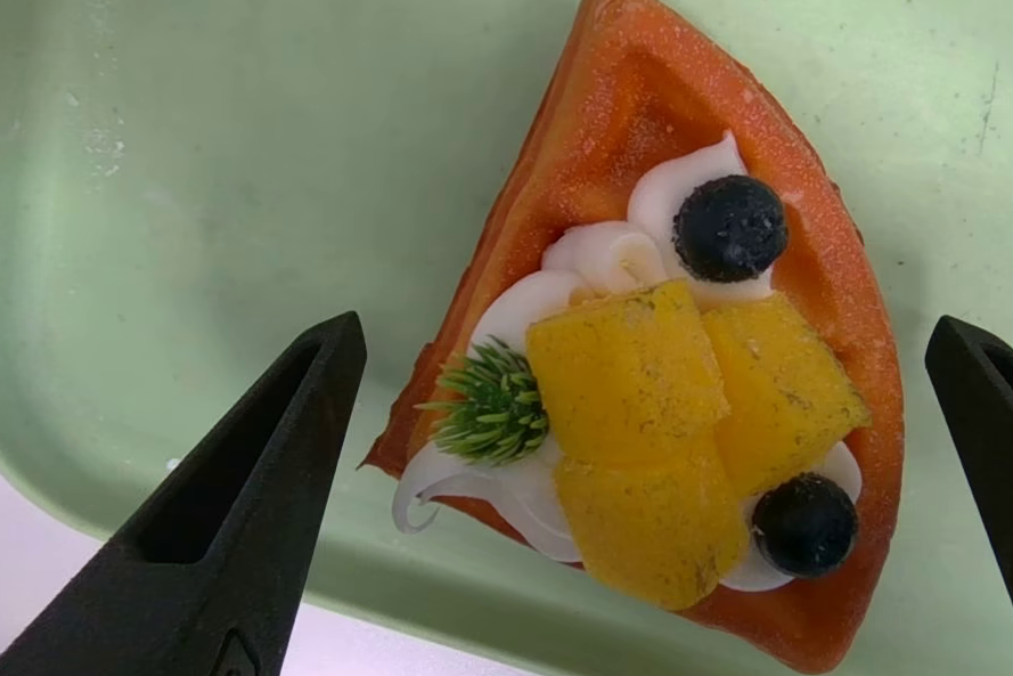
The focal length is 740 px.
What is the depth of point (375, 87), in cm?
12.5
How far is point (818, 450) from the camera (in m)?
0.09
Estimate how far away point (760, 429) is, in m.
0.09
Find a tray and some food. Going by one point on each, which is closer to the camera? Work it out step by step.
Tray: pixel (241, 121), depth ≈ 12.7 cm
Food: pixel (661, 121), depth ≈ 9.3 cm
Compare the depths: 9.3 < 12.7
Closer to the camera: food
